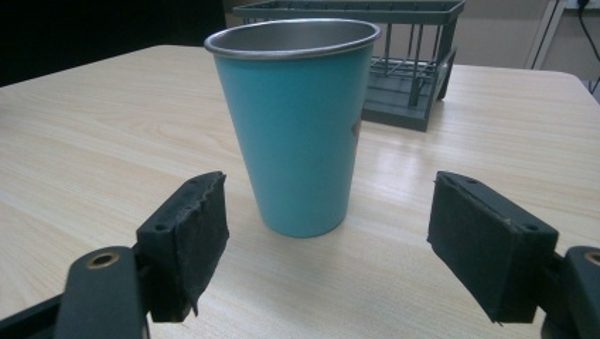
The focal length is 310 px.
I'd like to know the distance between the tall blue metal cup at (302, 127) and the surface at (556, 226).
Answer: Looks like 168 mm.
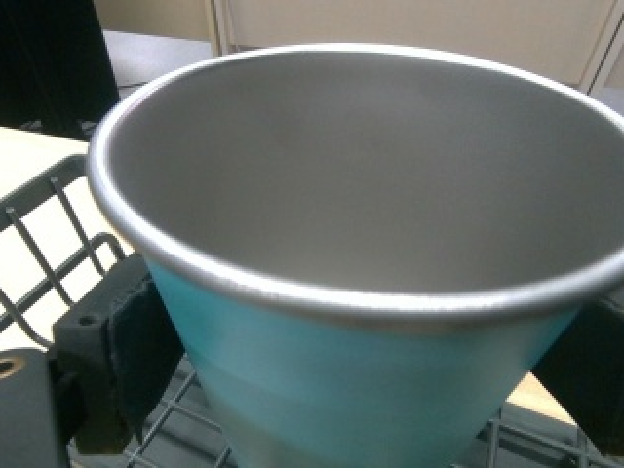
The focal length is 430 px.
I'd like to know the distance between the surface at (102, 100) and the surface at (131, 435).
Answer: Looks like 1450 mm.
